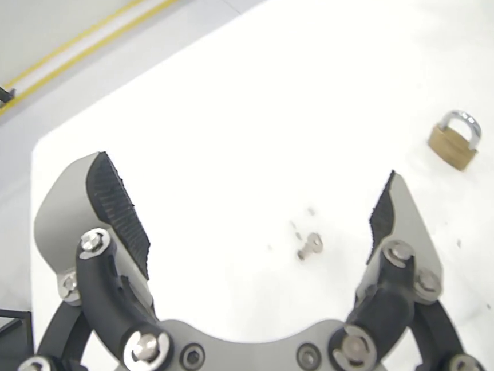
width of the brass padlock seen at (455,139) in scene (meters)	0.042
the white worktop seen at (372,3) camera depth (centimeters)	42.1
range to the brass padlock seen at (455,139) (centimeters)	25.5
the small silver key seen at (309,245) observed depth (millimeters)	272
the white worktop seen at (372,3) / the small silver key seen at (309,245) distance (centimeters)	38.7
